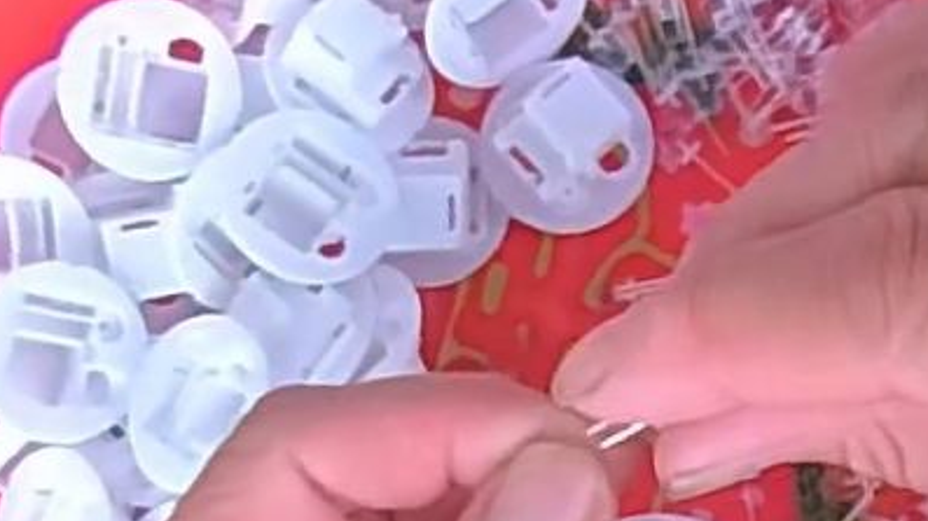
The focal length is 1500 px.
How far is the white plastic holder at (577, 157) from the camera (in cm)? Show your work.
Endpoints: (565, 57), (565, 235)
Real size ≈ 3.4 cm
Size in the image = 235 - 57 = 178 px
Distance from the camera = focal length · real size / size in the image = 1500 · 3.4 / 178 = 28.7 cm
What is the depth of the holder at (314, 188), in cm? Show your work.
Endpoints: (208, 198), (397, 198)
Real size ≈ 3.6 cm
Size in the image = 397 - 208 = 189 px
Distance from the camera = focal length · real size / size in the image = 1500 · 3.6 / 189 = 28.6 cm
